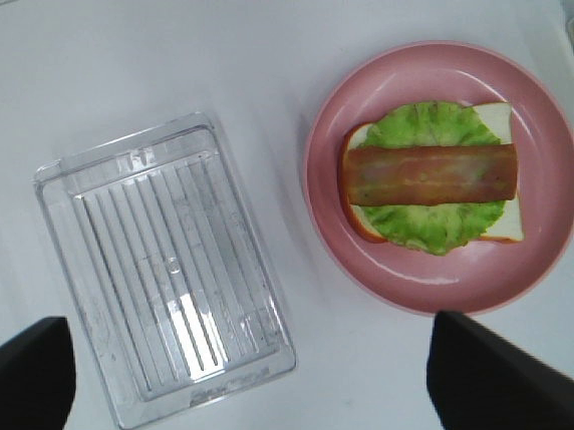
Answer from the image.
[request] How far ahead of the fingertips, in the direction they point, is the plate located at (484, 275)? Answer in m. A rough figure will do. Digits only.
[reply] 0.24
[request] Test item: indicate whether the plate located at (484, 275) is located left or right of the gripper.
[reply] right
